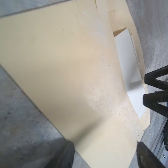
Compute the depth of the envelope seen at (65, 66) in camera coordinates. approx. 94 mm
How distant is the cream-white letter seen at (130, 66) from point (118, 71)? approx. 30 mm
What is the depth value of point (109, 127)? approx. 130 mm
Compute the depth difference, point (148, 143) minus point (24, 144). approx. 137 mm
